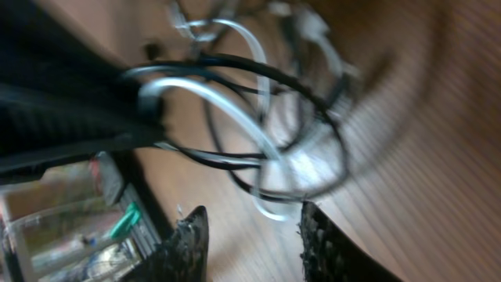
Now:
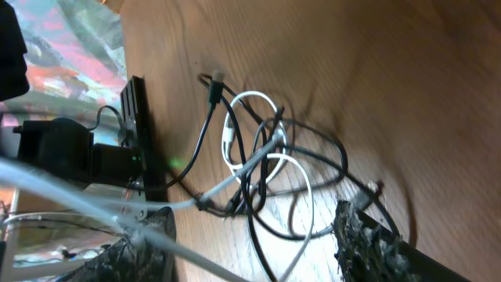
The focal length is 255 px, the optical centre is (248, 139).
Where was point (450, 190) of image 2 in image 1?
[441, 36]
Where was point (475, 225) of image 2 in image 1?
[477, 67]
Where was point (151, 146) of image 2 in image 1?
hidden
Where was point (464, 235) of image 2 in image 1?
[465, 84]
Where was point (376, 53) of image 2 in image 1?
out of view
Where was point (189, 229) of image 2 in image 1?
[170, 183]
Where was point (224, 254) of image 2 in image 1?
[211, 196]
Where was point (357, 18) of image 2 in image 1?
out of view
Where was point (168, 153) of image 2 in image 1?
hidden
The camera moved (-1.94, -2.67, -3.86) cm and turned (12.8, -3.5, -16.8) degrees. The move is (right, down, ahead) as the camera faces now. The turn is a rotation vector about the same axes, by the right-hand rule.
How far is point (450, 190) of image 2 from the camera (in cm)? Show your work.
Match in image 1: (441, 36)
Lens distortion: small
With the camera's turn undone = (441, 36) rotated by (-12.8, 3.5, 16.8) degrees = (472, 155)
Parallax in y = 155 - 190 = -35 px
Pixels from centre = 155 - 139 = 16 px
Depth = (focal length · move down - pixels from centre · move ahead) / parallax = (255 · (-2.67) - 16 · (-3.86)) / (-35) = (-680.85 - (-61.76)) / (-35) = -619.09 / (-35) = 17.7 cm
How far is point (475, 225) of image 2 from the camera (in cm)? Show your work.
Match in image 1: (477, 67)
Lens distortion: small
With the camera's turn undone = (477, 67) rotated by (-12.8, 3.5, 16.8) degrees = (508, 197)
Parallax in x = 508 - 475 = 33 px
Pixels from centre = 508 - 248 = 260 px
Depth = (focal length · move right - pixels from centre · move ahead) / parallax = (255 · (-1.94) - 260 · (-3.86)) / 33 = (-494.7 - (-1003.6)) / 33 = 508.9 / 33 = 15.4 cm
